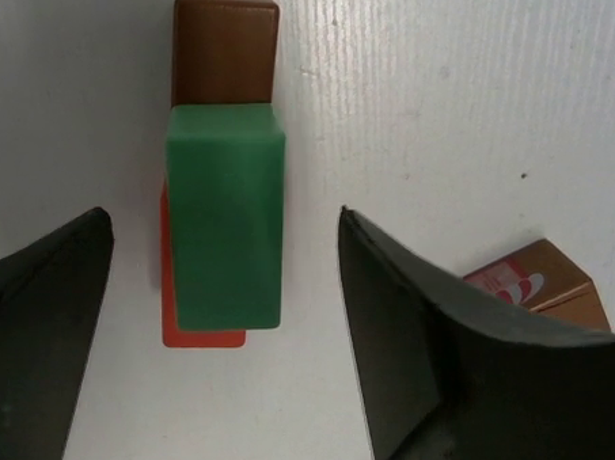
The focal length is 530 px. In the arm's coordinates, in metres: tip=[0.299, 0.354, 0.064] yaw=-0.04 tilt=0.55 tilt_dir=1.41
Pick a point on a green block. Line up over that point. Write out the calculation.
Green block: at (226, 216)
Going straight down, the gripper lands at: (223, 219)
Offset right in the image ≈ 0.001 m
Offset up in the image ≈ 0.006 m
Image right, in the arm's axes = (cos(yaw), sin(yaw)) = (cos(-0.04), sin(-0.04)) = (0.999, -0.040)
Image up, in the arm's axes = (-sin(yaw), cos(yaw)) = (0.040, 0.999)
Move = offset right × image right + offset up × image up = 0.001 × (0.999, -0.040) + 0.006 × (0.040, 0.999) = (0.001, 0.006) m
Goal = tip + move = (0.299, 0.354) + (0.001, 0.006) = (0.300, 0.360) m
Distance to move = √(0.001² + 0.006²) = 0.006 m
Lined up already (within 0.02 m)? 0.006 < 0.02, so yes
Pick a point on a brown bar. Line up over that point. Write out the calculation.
Brown bar: at (226, 46)
Going straight down, the gripper lands at: (223, 219)
Offset right in the image ≈ 0.001 m
Offset up in the image ≈ 0.045 m
Image right, in the arm's axes = (cos(yaw), sin(yaw)) = (cos(-0.04), sin(-0.04)) = (0.999, -0.040)
Image up, in the arm's axes = (-sin(yaw), cos(yaw)) = (0.040, 0.999)
Move = offset right × image right + offset up × image up = 0.001 × (0.999, -0.040) + 0.045 × (0.040, 0.999) = (0.003, 0.045) m
Goal = tip + move = (0.299, 0.354) + (0.003, 0.045) = (0.302, 0.399) m
Distance to move = √(0.003² + 0.045²) = 0.045 m
Lined up already (within 0.02 m)? 0.045 ≥ 0.02, so no
